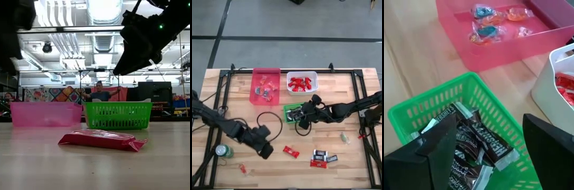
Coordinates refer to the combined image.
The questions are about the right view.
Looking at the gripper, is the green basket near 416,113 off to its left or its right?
left

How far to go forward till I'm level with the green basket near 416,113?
about 8.5 centimetres

